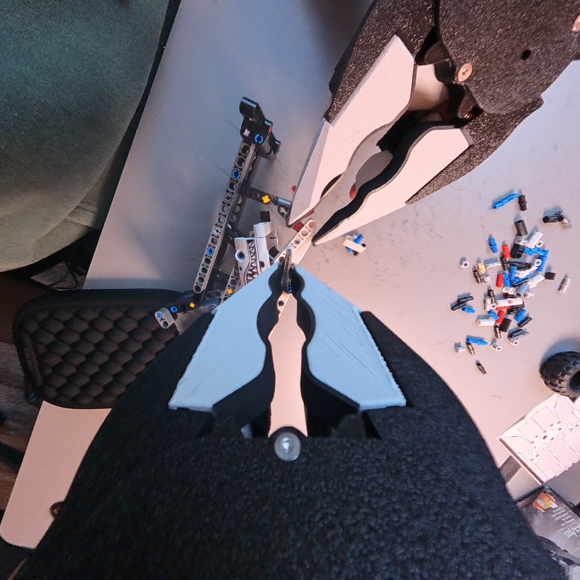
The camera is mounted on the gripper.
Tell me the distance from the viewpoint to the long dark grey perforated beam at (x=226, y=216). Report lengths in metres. 0.169
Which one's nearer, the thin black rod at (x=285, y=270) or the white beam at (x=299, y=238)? thin black rod
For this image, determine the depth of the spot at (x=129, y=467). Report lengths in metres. 0.052
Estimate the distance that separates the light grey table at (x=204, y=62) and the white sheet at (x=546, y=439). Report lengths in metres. 0.596
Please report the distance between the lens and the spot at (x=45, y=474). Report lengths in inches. 11.4
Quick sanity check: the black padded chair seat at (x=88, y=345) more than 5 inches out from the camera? Yes.
